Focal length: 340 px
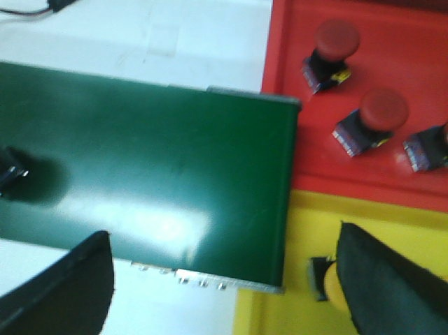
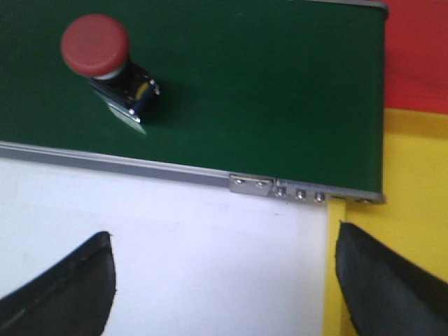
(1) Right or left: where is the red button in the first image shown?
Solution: Right.
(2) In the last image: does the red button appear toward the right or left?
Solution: Left.
